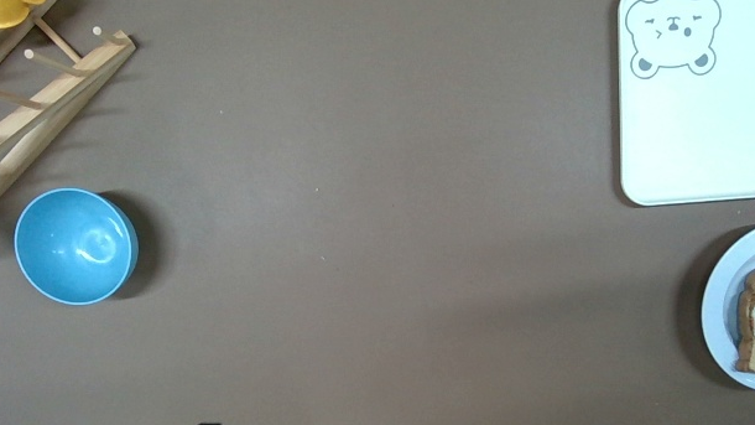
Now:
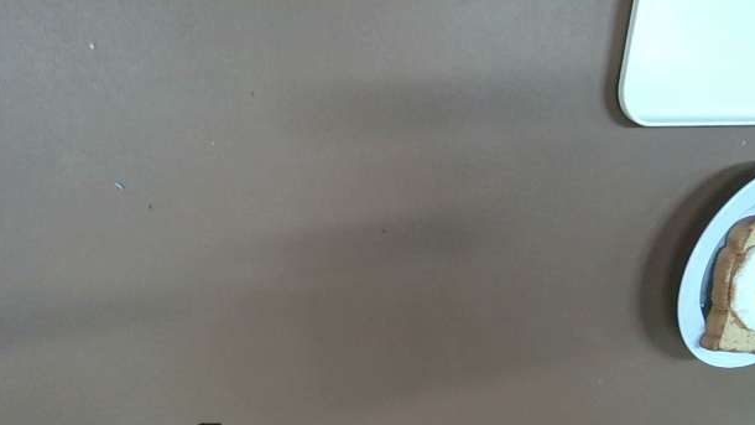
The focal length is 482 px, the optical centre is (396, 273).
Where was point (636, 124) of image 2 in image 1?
[641, 205]
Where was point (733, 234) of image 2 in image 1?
[749, 280]
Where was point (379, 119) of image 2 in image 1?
[464, 214]
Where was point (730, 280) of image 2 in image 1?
[750, 314]
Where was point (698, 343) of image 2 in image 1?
[734, 368]
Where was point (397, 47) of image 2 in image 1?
[472, 174]
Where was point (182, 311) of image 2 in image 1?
[350, 332]
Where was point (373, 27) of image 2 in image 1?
[457, 166]
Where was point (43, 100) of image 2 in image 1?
[293, 217]
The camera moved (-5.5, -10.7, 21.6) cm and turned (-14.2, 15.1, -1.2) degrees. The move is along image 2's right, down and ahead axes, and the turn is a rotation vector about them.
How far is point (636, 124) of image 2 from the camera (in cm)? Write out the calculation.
In image 1: (641, 205)
Lens distortion: small
Corrected for the turn = (641, 205) rotated by (14.2, -15.1, 1.2) degrees = (509, 92)
Disparity in x = 509 − 636 = -127 px
Pixels from centre = 509 − 396 = 113 px
Depth = (focal length × move right − pixels from centre × move ahead) / disparity = (482 × (-5.5) − 113 × 21.6) / (-127) = (-2651 − 2440.8) / (-127) = -5091.8 / (-127) = 40.1 cm
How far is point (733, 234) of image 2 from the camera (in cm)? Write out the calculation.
In image 1: (749, 280)
Lens distortion: small
Corrected for the turn = (749, 280) rotated by (14.2, -15.1, 1.2) degrees = (588, 171)
Disparity in x = 588 − 733 = -145 px
Pixels from centre = 588 − 396 = 192 px
Depth = (focal length × move right − pixels from centre × move ahead) / disparity = (482 × (-5.5) − 192 × 21.6) / (-145) = (-2651 − 4147.2) / (-145) = -6798.2 / (-145) = 46.9 cm
